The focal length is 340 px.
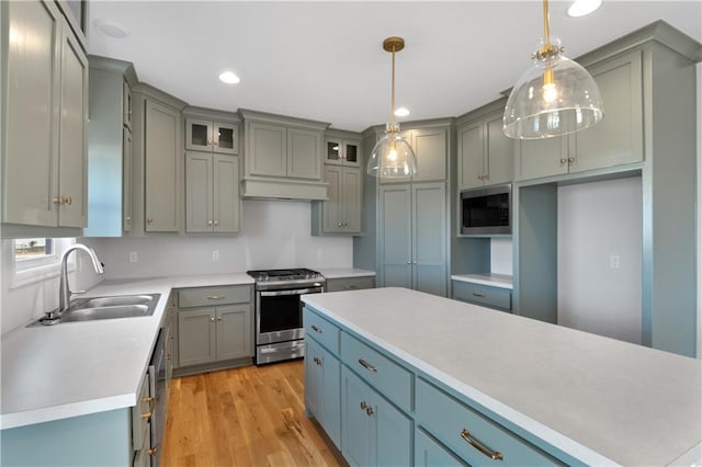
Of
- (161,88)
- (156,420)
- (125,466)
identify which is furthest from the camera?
(161,88)

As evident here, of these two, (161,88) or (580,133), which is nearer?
(580,133)

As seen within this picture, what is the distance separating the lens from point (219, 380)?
3.07 meters

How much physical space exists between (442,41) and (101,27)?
2080 millimetres

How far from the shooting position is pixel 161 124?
3.04 metres

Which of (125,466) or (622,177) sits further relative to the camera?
(622,177)

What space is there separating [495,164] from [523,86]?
6.76ft

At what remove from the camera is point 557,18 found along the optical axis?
1.95m

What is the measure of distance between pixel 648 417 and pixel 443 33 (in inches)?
83.0

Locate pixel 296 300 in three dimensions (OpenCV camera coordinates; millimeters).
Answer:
(-566, 703, 3500)

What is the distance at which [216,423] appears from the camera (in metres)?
2.38

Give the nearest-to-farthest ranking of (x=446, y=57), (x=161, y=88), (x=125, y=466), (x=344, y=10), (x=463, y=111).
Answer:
(x=125, y=466), (x=344, y=10), (x=446, y=57), (x=161, y=88), (x=463, y=111)

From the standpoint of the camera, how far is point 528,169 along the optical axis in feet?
9.40

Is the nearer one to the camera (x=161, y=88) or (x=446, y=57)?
(x=446, y=57)

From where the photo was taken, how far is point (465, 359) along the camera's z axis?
3.87 ft

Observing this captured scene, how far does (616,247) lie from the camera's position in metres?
2.67

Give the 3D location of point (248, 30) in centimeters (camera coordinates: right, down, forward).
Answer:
(-62, -124, 204)

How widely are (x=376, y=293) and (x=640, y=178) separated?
2157 mm

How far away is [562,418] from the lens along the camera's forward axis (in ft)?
2.63

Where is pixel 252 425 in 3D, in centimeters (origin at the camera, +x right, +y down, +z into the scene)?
(-69, 135, 235)

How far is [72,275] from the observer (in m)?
2.32

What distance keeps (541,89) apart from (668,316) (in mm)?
1898

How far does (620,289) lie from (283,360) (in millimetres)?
3061
